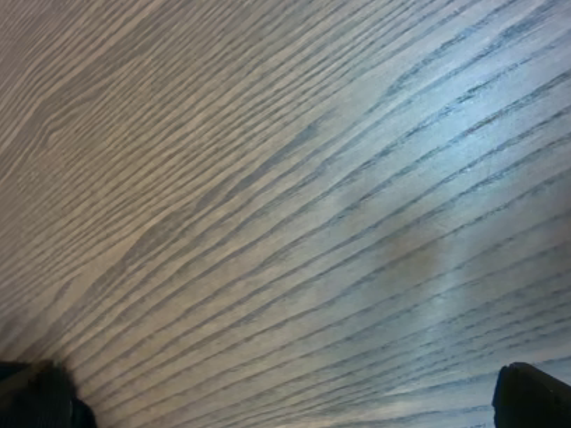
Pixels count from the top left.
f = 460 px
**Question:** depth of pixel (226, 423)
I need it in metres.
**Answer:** 0.242

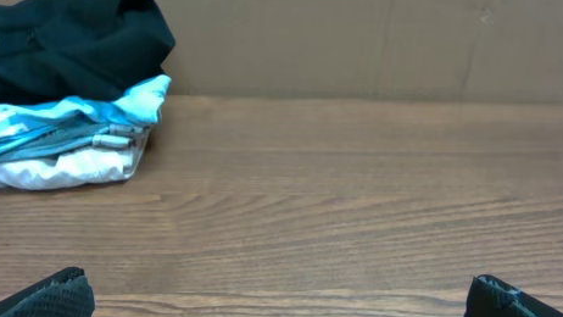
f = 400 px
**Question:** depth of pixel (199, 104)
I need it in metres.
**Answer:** 0.586

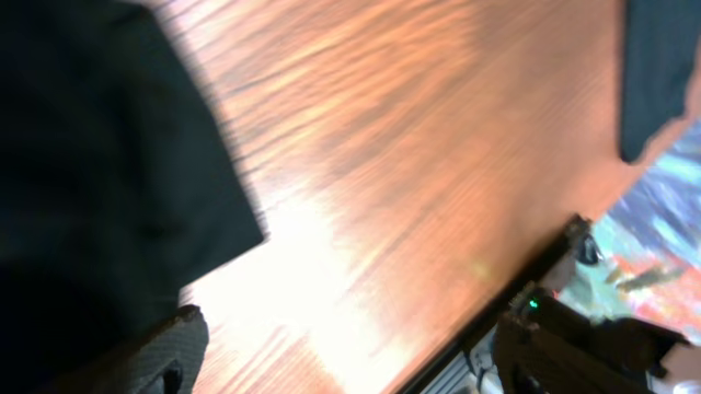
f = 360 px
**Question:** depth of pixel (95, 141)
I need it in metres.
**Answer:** 0.165

